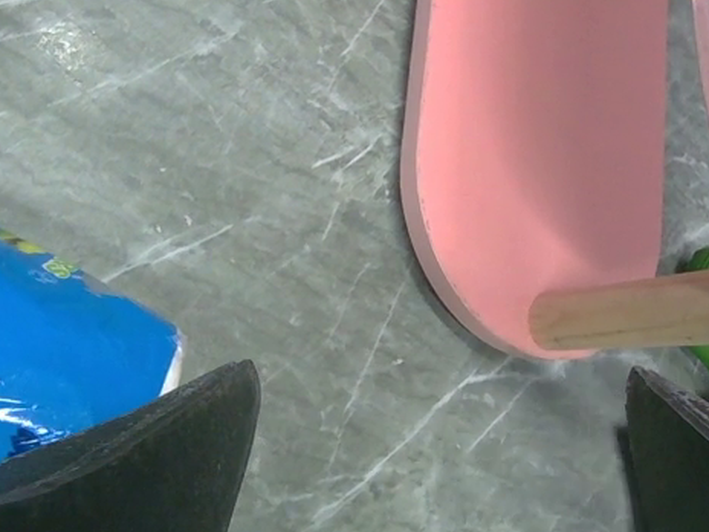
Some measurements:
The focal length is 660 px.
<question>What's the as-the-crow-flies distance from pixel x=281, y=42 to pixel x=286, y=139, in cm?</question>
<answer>Approximately 4.6 cm.</answer>
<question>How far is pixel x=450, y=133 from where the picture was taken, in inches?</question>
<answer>Approximately 12.5 in.</answer>
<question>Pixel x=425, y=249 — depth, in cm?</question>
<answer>Approximately 30.9 cm.</answer>
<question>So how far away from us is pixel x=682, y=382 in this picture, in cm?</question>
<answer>Approximately 41.7 cm.</answer>
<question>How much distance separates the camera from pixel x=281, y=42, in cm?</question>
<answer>Approximately 31.8 cm.</answer>
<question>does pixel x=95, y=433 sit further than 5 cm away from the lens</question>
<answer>Yep.</answer>
